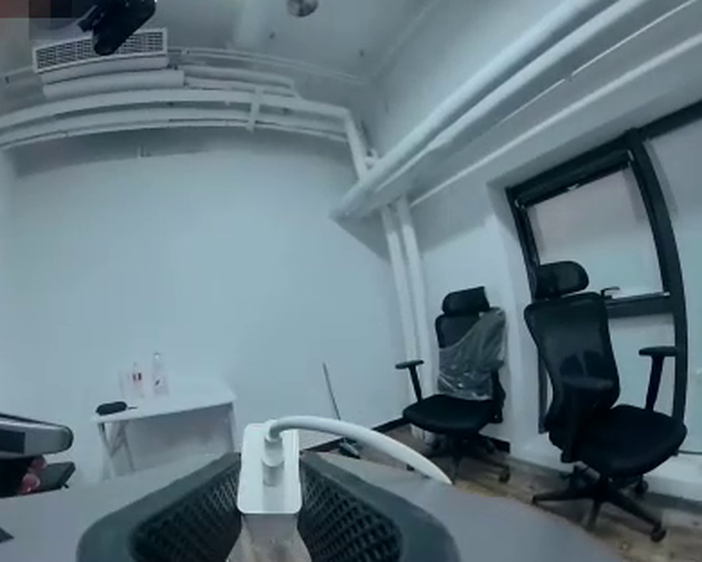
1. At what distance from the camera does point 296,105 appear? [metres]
2.043 m from the camera.
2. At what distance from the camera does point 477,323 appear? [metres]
1.912 m from the camera.
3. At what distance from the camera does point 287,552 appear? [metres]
0.931 m from the camera.
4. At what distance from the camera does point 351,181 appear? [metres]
2.828 m from the camera.
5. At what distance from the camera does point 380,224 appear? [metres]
2.894 m from the camera.
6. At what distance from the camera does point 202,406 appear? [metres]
1.163 m from the camera.
